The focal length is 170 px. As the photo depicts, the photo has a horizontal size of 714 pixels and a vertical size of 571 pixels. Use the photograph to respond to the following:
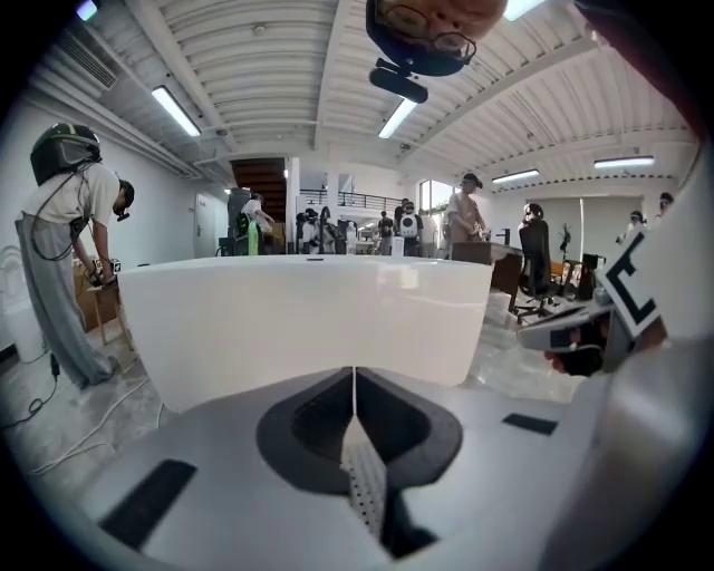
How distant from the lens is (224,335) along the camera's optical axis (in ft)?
1.266

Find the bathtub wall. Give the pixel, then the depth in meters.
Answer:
(307, 318), 0.434 meters

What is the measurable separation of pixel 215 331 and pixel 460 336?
2.764 ft

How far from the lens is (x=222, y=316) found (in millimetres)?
374

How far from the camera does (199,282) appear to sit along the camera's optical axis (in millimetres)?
341

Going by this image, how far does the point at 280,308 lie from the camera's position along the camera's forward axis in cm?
41.0

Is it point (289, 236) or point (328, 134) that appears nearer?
point (328, 134)

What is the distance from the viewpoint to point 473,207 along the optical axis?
167.6 centimetres

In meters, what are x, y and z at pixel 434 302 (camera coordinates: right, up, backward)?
(0.266, -0.059, -0.525)

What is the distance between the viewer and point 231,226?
111.86 inches

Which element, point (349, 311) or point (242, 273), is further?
point (349, 311)

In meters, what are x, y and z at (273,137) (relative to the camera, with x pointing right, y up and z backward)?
(-1.528, 2.812, -2.406)

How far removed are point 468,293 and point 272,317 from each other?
654 mm

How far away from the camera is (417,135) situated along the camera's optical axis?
7.683ft

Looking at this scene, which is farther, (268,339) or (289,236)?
(289,236)

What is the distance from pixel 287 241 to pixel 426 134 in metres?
3.328

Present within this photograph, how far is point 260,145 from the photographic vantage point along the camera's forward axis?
2459 mm

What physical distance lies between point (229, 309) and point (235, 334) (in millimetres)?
73
